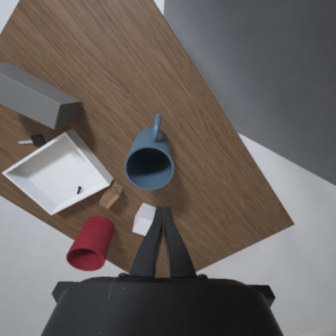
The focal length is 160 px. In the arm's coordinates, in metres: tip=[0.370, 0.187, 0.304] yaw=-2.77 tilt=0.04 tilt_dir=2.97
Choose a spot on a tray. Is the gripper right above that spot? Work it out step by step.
Tray: pixel (59, 173)
Going straight down, the gripper lands at: (160, 139)
Error right in the picture ~ -0.232 m
Error up in the picture ~ -0.078 m
Picture right, in the arm's axes = (cos(yaw), sin(yaw)) = (cos(-2.77), sin(-2.77)) = (-0.932, -0.363)
Picture up, in the arm's axes = (-sin(yaw), cos(yaw)) = (0.363, -0.932)
Move = error right * picture right + error up * picture up = -0.232 * (-0.932, -0.363) + (-0.078) * (0.363, -0.932) = (0.188, 0.157) m
Goal = tip + move = (0.370, 0.187) + (0.188, 0.157) = (0.558, 0.344) m
Length of the move = sqrt(0.188**2 + 0.157**2) = 0.245 m
Lined up (within 0.02 m)? 0.245 >= 0.02, so no
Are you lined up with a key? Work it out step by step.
Key: pixel (35, 141)
Going straight down, the gripper lands at: (160, 139)
Error right in the picture ~ -0.259 m
Error up in the picture ~ -0.002 m
Picture right, in the arm's axes = (cos(yaw), sin(yaw)) = (cos(-2.77), sin(-2.77)) = (-0.932, -0.363)
Picture up, in the arm's axes = (-sin(yaw), cos(yaw)) = (0.363, -0.932)
Move = error right * picture right + error up * picture up = -0.259 * (-0.932, -0.363) + (-0.002) * (0.363, -0.932) = (0.241, 0.096) m
Goal = tip + move = (0.370, 0.187) + (0.241, 0.096) = (0.611, 0.283) m
Length of the move = sqrt(0.241**2 + 0.096**2) = 0.259 m
Lined up (within 0.02 m)? 0.259 >= 0.02, so no
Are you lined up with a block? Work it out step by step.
Block: pixel (110, 195)
Going straight down, the gripper lands at: (160, 139)
Error right in the picture ~ -0.111 m
Error up in the picture ~ -0.118 m
Picture right, in the arm's axes = (cos(yaw), sin(yaw)) = (cos(-2.77), sin(-2.77)) = (-0.932, -0.363)
Picture up, in the arm's axes = (-sin(yaw), cos(yaw)) = (0.363, -0.932)
Move = error right * picture right + error up * picture up = -0.111 * (-0.932, -0.363) + (-0.118) * (0.363, -0.932) = (0.061, 0.150) m
Goal = tip + move = (0.370, 0.187) + (0.061, 0.150) = (0.431, 0.337) m
Length of the move = sqrt(0.061**2 + 0.150**2) = 0.162 m
Lined up (within 0.02 m)? 0.162 >= 0.02, so no
